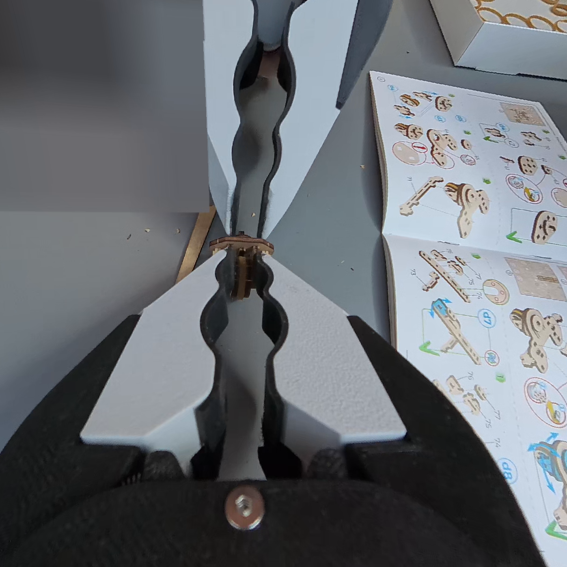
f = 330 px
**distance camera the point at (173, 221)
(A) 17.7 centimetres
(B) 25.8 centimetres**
(A) 17.7 centimetres

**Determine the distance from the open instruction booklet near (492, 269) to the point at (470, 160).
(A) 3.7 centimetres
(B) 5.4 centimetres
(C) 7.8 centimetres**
(C) 7.8 centimetres

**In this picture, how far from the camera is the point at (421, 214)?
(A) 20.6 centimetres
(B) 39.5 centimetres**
(A) 20.6 centimetres

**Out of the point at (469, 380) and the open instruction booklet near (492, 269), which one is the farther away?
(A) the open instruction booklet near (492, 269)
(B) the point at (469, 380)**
(A) the open instruction booklet near (492, 269)

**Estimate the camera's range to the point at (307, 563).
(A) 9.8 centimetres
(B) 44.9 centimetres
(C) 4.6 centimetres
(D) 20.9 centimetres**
(C) 4.6 centimetres

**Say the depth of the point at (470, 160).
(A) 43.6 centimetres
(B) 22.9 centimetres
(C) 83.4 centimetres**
(B) 22.9 centimetres

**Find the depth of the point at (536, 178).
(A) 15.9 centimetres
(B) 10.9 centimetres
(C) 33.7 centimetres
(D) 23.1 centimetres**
(D) 23.1 centimetres

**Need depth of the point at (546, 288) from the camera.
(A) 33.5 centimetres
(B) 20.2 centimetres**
(B) 20.2 centimetres

